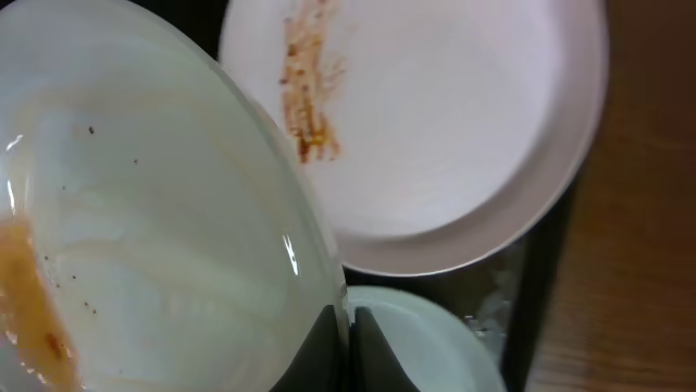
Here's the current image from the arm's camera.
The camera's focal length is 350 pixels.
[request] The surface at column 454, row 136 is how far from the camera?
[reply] Looks like 0.197 m.
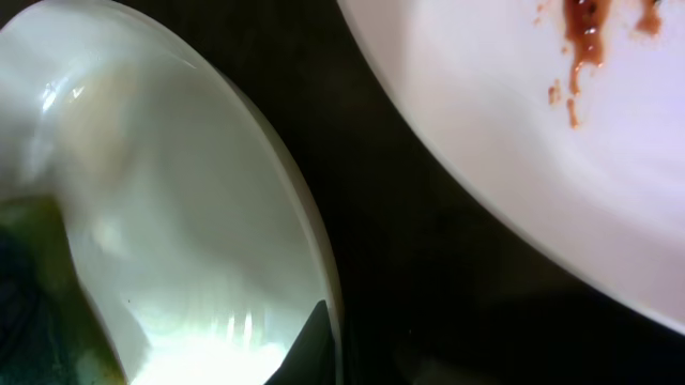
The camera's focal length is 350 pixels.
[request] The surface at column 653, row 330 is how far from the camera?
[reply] Looks like 0.069 m.
